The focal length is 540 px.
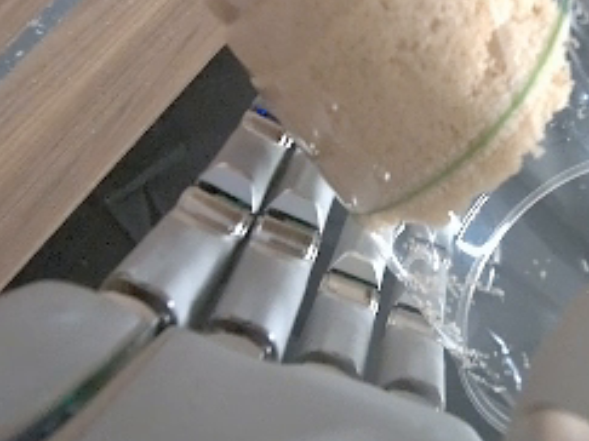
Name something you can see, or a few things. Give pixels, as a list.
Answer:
- sugar cup (420, 3)

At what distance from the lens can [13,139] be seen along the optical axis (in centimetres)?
38.1

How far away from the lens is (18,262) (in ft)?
1.795

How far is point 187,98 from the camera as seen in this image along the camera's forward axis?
1.969 feet

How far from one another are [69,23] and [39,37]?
2.0 cm

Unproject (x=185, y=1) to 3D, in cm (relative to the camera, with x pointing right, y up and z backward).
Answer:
(-7.9, 15.6, -44.4)

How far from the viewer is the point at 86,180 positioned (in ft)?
1.792

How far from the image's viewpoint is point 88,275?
1.949 ft

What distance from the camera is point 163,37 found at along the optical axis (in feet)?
1.514

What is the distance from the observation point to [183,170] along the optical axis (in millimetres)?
601

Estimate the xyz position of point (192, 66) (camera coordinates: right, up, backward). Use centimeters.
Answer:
(-9.5, 14.1, -57.1)

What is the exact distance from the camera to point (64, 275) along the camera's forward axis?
593 millimetres
